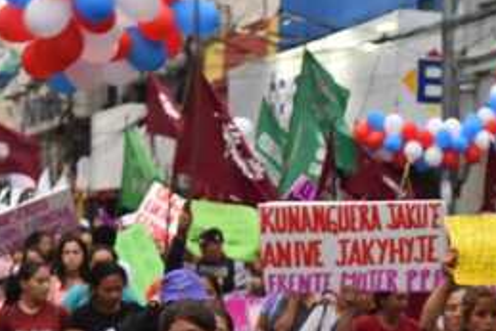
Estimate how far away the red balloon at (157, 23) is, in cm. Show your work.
Edge pixels: (142, 32), (172, 13)
Physical size ≈ 29.2 cm
Size in the image = √((172 - 142)² + (32 - 13)²) = 36 px
Focal length ≈ 1810 px
Depth = focal length × physical size / size in the image = 1810 × 29.2 / 36 = 1468.1 cm
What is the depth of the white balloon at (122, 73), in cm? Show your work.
Edge pixels: (102, 78), (136, 70)
Physical size ≈ 29.4 cm
Size in the image = √((136 - 102)² + (78 - 70)²) = 35 px
Depth = focal length × physical size / size in the image = 1810 × 29.4 / 35 = 1520.4 cm
